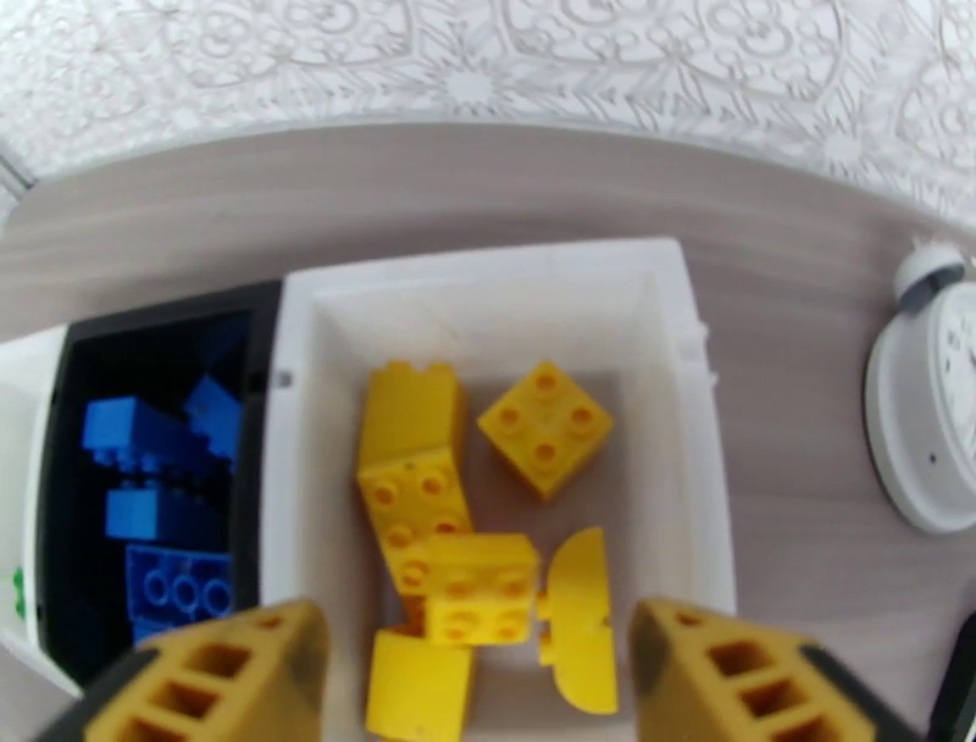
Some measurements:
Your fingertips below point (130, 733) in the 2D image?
No.
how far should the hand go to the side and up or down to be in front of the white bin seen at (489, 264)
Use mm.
Left: 1 millimetre, up: 47 millimetres.
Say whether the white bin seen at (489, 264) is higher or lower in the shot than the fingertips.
In the shot, the white bin seen at (489, 264) appears higher than the fingertips.
